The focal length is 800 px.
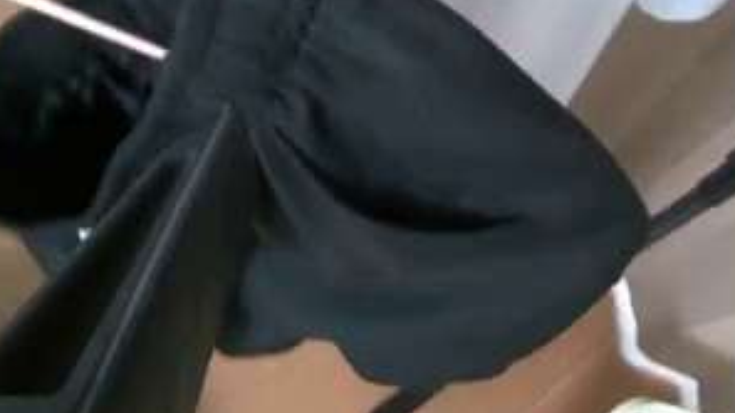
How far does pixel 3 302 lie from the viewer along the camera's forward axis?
1.184 m

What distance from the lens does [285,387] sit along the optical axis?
122.2 cm

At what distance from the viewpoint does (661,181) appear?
1.071 m

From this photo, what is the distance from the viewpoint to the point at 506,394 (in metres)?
1.281

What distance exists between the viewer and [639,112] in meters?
1.111

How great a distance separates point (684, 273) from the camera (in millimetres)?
1224

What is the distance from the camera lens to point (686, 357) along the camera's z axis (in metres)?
1.283
